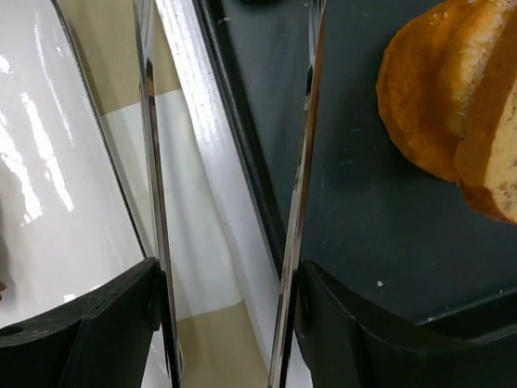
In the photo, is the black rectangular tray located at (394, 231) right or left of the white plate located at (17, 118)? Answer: right
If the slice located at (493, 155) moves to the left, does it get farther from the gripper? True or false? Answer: false
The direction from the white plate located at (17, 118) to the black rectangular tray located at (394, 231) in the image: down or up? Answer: down
